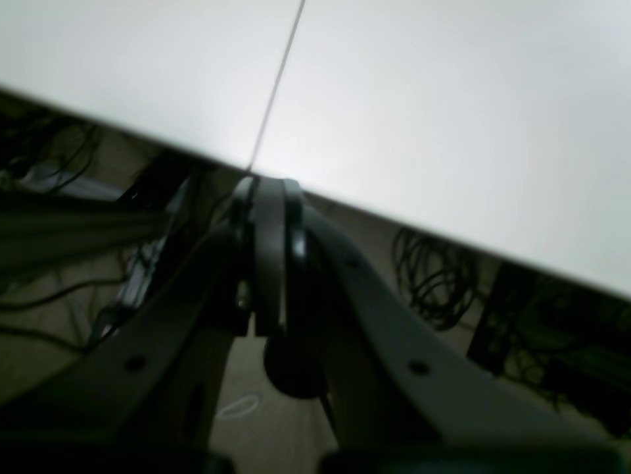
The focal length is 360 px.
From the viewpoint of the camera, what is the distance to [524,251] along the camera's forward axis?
0.605ft

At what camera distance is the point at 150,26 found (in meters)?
0.139

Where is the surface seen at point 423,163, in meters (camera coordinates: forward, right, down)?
(0.169, 0.048, -0.033)

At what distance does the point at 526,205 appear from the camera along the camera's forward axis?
0.599ft

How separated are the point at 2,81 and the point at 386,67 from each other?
15.8 centimetres

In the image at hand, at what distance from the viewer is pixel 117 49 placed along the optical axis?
0.450ft

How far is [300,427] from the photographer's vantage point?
916 millimetres

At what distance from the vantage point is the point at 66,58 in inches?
5.23

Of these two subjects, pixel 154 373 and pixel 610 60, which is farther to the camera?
pixel 610 60

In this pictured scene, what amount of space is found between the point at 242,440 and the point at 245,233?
959mm

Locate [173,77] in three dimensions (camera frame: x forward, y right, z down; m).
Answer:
(0.143, -0.059, -0.066)

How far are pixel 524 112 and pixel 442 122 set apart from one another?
0.134 ft

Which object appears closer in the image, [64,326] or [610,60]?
[610,60]

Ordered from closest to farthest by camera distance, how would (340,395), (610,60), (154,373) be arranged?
(154,373)
(340,395)
(610,60)

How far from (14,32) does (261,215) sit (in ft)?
0.437

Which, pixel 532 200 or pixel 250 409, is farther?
pixel 250 409

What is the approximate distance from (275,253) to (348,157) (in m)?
0.086

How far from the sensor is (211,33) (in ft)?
0.475

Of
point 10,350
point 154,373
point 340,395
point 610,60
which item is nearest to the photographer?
point 154,373

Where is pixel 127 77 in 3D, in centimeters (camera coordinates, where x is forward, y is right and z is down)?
(13.9, -7.6, -6.5)

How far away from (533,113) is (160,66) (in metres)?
0.169

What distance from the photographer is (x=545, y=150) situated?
0.598 ft

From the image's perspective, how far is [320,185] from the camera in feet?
0.524
